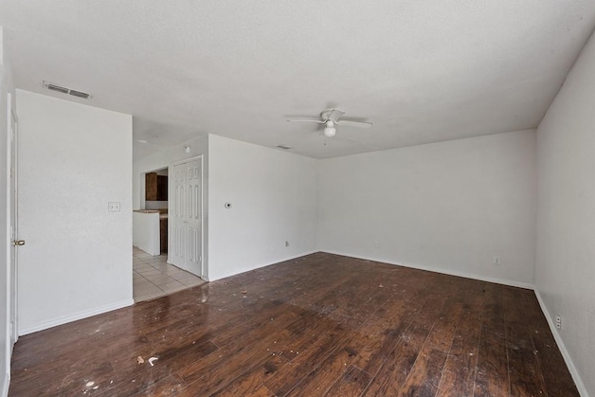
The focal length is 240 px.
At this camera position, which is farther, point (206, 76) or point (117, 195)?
point (117, 195)

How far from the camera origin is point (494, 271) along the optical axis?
12.4ft

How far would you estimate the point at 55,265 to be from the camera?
7.98ft

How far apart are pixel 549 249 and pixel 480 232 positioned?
127 cm

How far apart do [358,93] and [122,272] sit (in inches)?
133

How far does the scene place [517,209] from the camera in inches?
141

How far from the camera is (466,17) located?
4.43 feet

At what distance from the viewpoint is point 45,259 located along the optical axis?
2379 millimetres

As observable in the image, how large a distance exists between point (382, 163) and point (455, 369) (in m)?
3.76

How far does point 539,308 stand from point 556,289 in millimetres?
797

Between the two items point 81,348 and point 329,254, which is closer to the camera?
point 81,348

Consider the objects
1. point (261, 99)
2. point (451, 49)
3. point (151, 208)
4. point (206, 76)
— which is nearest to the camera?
point (451, 49)

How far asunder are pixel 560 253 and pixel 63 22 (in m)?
4.24

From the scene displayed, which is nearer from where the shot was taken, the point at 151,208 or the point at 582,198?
the point at 582,198

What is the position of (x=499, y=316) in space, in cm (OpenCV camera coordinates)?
(228, 133, 266)

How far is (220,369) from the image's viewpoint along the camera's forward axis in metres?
1.82

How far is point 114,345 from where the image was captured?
212cm

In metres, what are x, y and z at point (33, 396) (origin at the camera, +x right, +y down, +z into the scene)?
(-1.77, 1.33, 1.56)

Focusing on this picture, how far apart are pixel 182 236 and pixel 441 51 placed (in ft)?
14.9

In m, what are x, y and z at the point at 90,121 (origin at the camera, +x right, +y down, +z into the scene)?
(-2.33, -0.86, 2.65)

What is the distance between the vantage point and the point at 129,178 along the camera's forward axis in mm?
2926

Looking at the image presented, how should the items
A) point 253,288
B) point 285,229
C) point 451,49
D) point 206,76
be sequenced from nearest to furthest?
point 451,49, point 206,76, point 253,288, point 285,229

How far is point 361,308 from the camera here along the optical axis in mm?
2861
